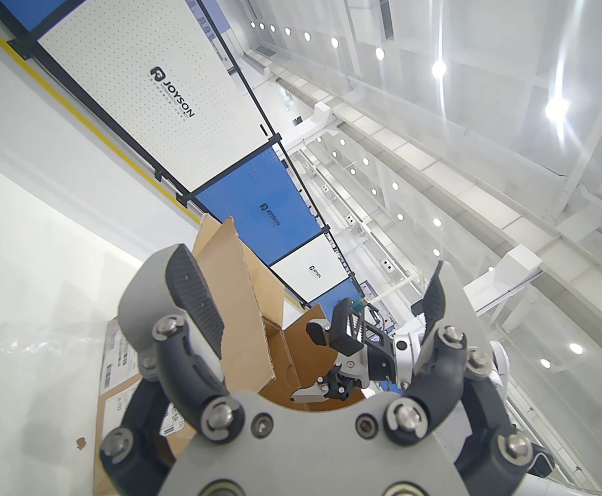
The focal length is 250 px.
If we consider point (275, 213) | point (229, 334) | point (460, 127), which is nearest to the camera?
point (229, 334)

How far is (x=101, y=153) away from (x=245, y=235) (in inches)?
63.05

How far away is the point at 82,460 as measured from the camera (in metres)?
0.264

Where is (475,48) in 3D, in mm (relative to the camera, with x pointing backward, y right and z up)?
(-3460, 2665, 3084)

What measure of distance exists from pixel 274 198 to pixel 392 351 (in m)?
2.694

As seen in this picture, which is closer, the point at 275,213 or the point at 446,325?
the point at 446,325

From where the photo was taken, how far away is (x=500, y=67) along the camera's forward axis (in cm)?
331.8

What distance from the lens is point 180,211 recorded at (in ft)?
7.772

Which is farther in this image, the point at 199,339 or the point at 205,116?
the point at 205,116

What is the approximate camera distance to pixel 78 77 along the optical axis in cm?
166.8

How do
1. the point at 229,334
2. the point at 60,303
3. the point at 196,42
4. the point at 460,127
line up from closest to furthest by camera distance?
the point at 229,334
the point at 60,303
the point at 196,42
the point at 460,127

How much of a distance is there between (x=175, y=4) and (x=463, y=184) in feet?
17.865

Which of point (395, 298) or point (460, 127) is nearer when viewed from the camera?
point (460, 127)

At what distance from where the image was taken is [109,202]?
1566mm

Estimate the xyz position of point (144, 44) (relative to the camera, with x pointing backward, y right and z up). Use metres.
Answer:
(-1.677, -1.087, 1.402)

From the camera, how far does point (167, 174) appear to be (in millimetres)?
2288

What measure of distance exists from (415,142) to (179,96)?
5.366 m

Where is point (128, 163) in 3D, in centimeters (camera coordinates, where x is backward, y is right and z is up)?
(-198.9, -136.6, 66.9)

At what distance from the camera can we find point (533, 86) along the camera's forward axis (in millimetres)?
3077

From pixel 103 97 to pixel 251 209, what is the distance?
5.044 feet

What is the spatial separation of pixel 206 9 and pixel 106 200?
4.847 ft

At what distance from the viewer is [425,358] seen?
0.255 ft

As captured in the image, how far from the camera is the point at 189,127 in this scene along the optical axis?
2108mm
